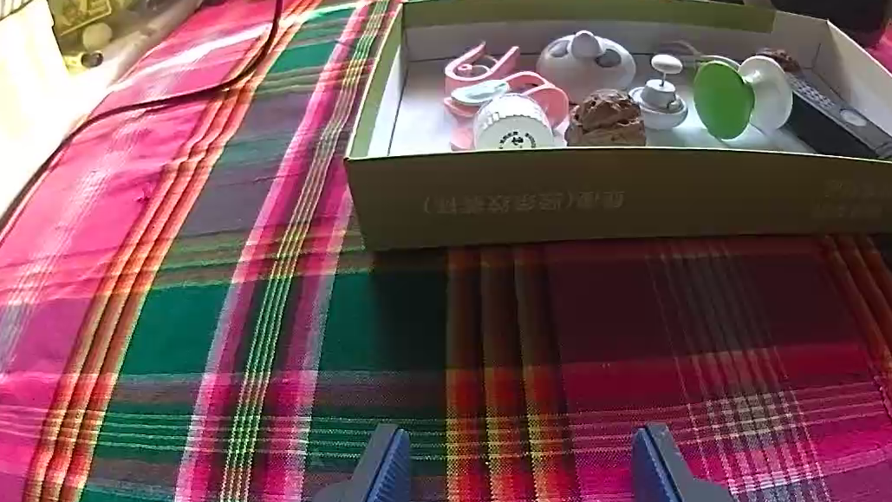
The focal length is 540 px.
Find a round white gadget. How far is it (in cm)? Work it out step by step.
Location: (512, 120)
Opposite edges: (473, 121), (548, 121)
Span in pixels = 548 - 473 = 75 px
Actual span ~ 2.5 cm
Depth = focal length * actual span / span in pixels = 540 * 2.5 / 75 = 18.0 cm
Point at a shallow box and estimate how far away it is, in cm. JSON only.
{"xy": [421, 195], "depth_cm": 14.9}
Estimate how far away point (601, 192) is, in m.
0.152
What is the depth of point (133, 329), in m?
0.149
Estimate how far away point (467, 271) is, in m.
0.163
